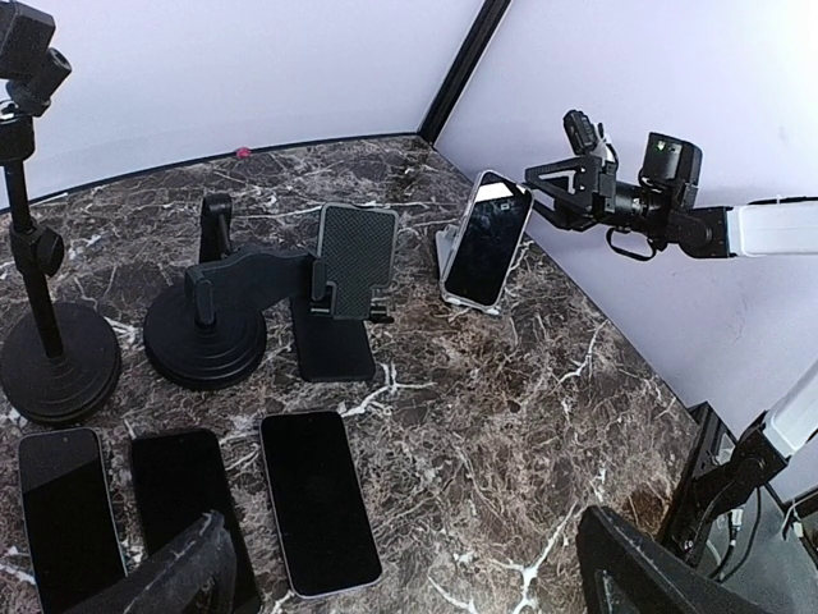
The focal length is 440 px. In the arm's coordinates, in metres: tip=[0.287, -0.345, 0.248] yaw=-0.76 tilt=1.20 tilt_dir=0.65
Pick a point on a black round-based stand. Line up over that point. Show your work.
Black round-based stand: at (214, 357)
Where the gripper would land: (276, 598)
Offset right in the image ~ -0.079 m
Offset up in the image ~ 0.177 m
Image right, in the arm's axes = (cos(yaw), sin(yaw)) = (cos(-0.76), sin(-0.76)) = (0.725, -0.689)
Image up, in the arm's axes = (-sin(yaw), cos(yaw)) = (0.689, 0.725)
Move = offset right * image right + offset up * image up = -0.079 * (0.725, -0.689) + 0.177 * (0.689, 0.725) = (0.065, 0.183) m
Goal = tip + move = (0.287, -0.345) + (0.065, 0.183) = (0.352, -0.162) m
Length of the move = sqrt(0.065**2 + 0.183**2) = 0.194 m
Lined up already (within 0.02 m)? 0.194 >= 0.02, so no
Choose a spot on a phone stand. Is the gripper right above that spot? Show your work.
Phone stand: at (208, 306)
Where the gripper would land: (276, 598)
Offset right in the image ~ -0.073 m
Offset up in the image ~ 0.119 m
Image right, in the arm's axes = (cos(yaw), sin(yaw)) = (cos(-0.76), sin(-0.76)) = (0.725, -0.689)
Image up, in the arm's axes = (-sin(yaw), cos(yaw)) = (0.689, 0.725)
Move = offset right * image right + offset up * image up = -0.073 * (0.725, -0.689) + 0.119 * (0.689, 0.725) = (0.029, 0.137) m
Goal = tip + move = (0.287, -0.345) + (0.029, 0.137) = (0.316, -0.208) m
Length of the move = sqrt(0.029**2 + 0.137**2) = 0.140 m
Lined up (within 0.02 m)? 0.140 >= 0.02, so no
